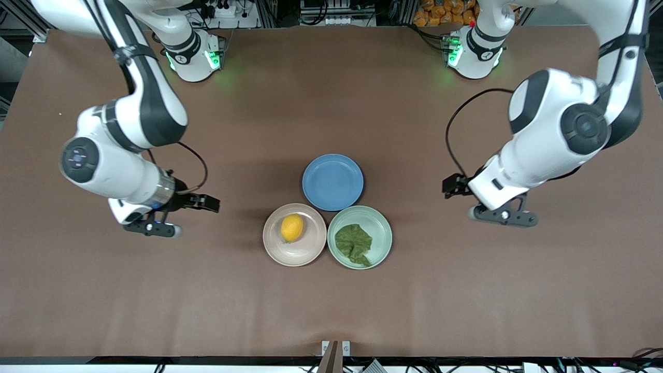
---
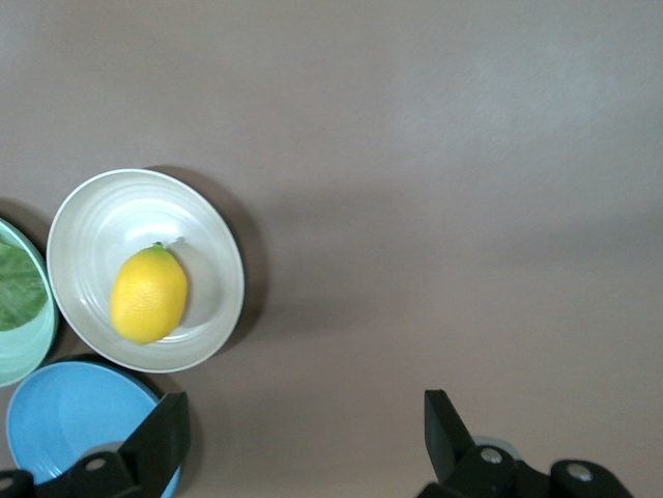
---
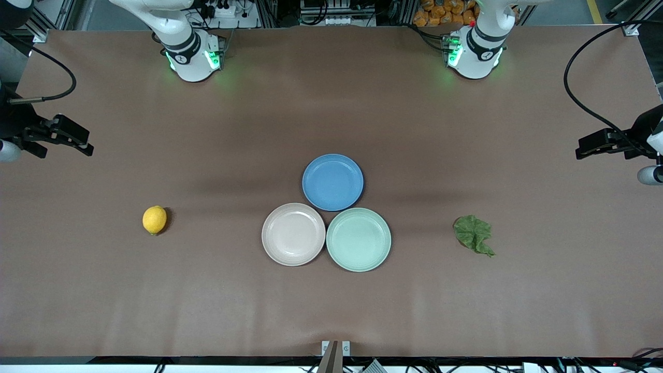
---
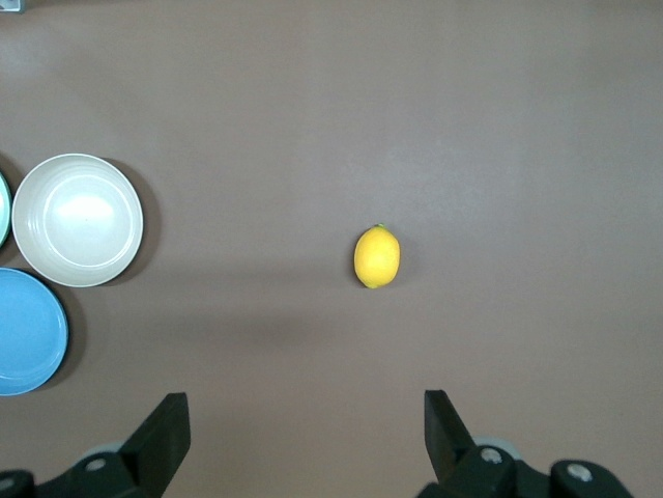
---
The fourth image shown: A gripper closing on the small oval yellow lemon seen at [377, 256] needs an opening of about 65 millimeters.
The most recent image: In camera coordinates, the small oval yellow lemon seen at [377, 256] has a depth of 551 millimeters.
